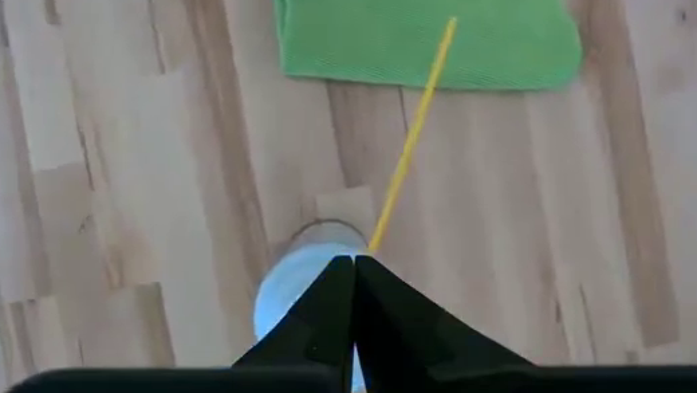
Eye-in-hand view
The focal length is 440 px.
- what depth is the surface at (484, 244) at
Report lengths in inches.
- About 13.8 inches
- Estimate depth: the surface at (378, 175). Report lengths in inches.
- About 13.7 inches
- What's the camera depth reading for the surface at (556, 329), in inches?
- About 13.8 inches
